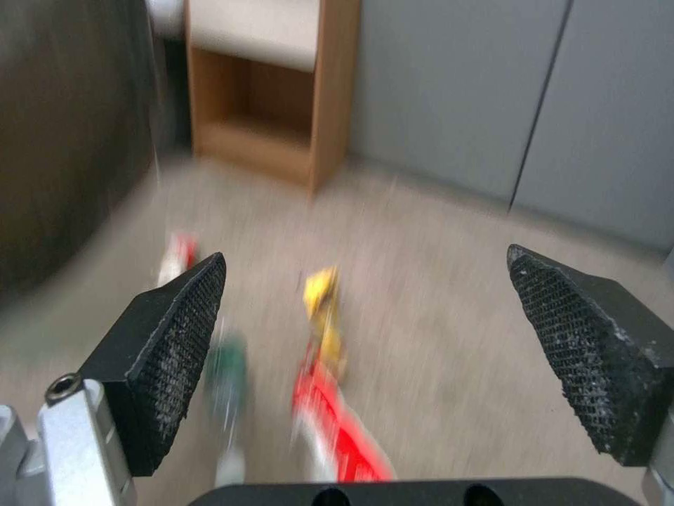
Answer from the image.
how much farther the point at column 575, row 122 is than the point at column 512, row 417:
44.2 centimetres
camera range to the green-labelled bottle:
43.0 centimetres
